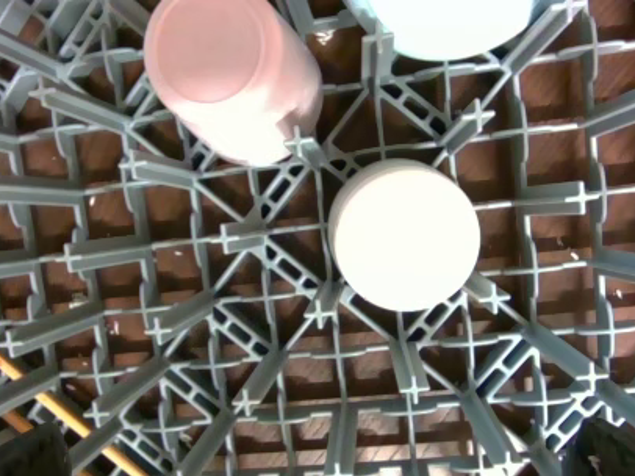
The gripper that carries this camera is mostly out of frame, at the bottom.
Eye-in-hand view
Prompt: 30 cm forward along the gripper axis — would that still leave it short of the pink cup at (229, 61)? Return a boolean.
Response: false

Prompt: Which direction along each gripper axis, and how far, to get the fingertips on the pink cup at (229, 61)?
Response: Move the gripper 3.2 cm left, 6.6 cm up and 13.8 cm forward.

